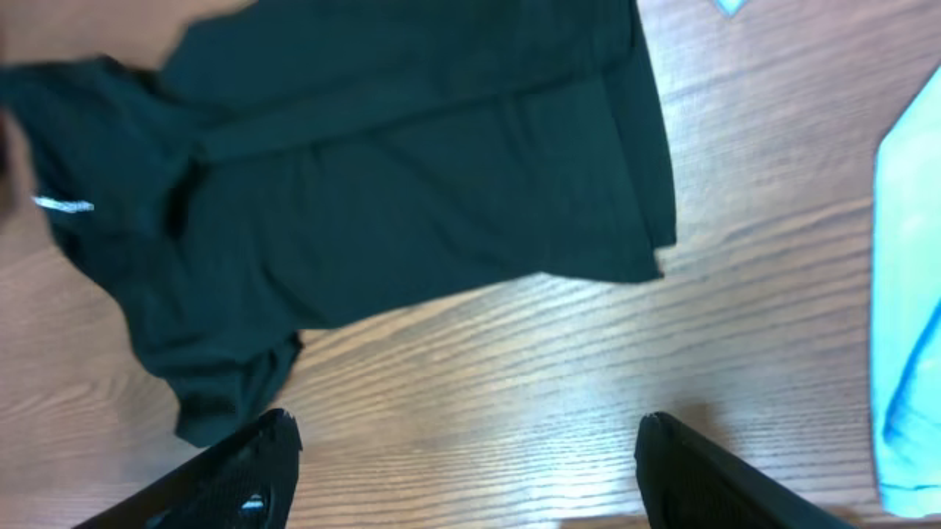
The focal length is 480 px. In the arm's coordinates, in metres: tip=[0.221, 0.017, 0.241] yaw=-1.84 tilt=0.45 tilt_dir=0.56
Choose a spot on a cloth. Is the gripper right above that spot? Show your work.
Cloth: pixel (371, 156)
Going straight down, the gripper lands at: (589, 270)
Offset right in the picture ≈ -0.172 m
Offset up in the picture ≈ 0.081 m
Picture right, in the arm's axes = (cos(yaw), sin(yaw)) = (cos(-1.84), sin(-1.84)) = (-0.266, -0.964)
Picture up, in the arm's axes = (-sin(yaw), cos(yaw)) = (0.964, -0.266)
Move = offset right · picture right + offset up · picture up = -0.172 · (-0.266, -0.964) + 0.081 · (0.964, -0.266) = (0.124, 0.144) m
New position = tip + move = (0.221, 0.017) + (0.124, 0.144) = (0.345, 0.161) m
Length of the move = √(0.124² + 0.144²) = 0.190 m
Lined up (within 0.02 m)? 0.190 ≥ 0.02, so no
